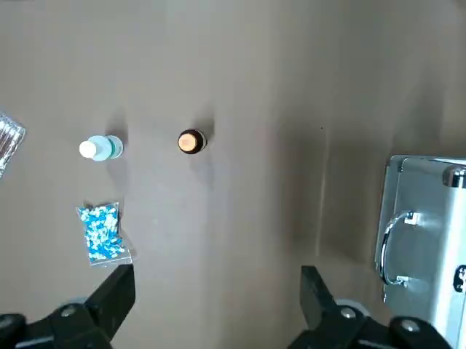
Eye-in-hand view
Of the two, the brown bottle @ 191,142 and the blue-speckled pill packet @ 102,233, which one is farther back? The blue-speckled pill packet.
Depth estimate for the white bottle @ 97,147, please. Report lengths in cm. Its depth is about 48.4 cm.
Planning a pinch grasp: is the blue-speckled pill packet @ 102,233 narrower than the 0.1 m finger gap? yep
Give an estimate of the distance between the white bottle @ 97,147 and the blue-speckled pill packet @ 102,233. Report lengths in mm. Just about 202 mm.
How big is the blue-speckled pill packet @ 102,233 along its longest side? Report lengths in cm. around 13.3 cm
